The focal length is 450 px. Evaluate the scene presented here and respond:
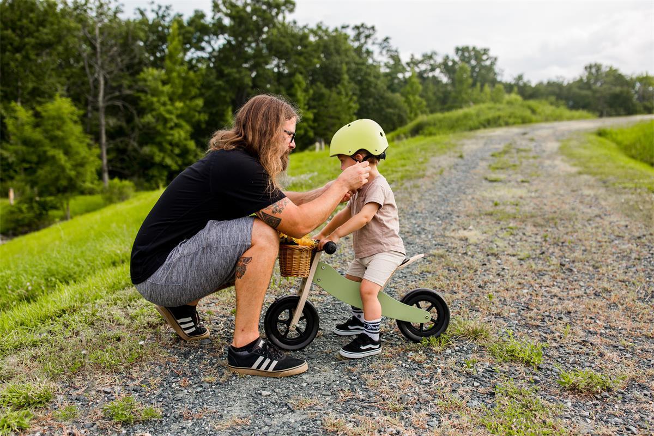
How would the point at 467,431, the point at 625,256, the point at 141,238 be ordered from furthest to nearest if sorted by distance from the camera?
1. the point at 625,256
2. the point at 141,238
3. the point at 467,431

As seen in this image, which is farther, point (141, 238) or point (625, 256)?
point (625, 256)

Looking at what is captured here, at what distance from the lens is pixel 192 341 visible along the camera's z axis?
3557mm

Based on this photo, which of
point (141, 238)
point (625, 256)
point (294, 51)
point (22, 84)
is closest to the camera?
point (141, 238)

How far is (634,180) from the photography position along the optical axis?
10.7 meters

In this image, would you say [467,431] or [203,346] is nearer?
[467,431]

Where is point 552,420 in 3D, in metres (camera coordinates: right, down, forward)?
(1.29, 1.15, 2.57)

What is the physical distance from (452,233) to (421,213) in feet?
4.26

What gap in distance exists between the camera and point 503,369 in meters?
3.15

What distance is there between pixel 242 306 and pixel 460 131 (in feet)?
74.3

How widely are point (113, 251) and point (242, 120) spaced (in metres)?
4.49

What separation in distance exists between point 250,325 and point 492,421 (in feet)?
5.21

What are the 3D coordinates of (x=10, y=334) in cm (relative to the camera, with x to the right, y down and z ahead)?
(-258, 95, 368)

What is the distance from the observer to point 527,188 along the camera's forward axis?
10.1 meters

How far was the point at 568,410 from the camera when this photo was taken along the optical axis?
2686mm

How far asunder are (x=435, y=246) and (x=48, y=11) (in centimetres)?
3541

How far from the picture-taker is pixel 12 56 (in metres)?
30.2

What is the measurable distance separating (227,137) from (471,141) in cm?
1750

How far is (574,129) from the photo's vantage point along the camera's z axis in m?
21.8

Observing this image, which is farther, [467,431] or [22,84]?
[22,84]

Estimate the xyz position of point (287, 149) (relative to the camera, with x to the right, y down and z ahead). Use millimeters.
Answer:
(-283, -494, 3238)

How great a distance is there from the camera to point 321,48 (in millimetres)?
40281

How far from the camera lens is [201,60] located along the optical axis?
3662cm
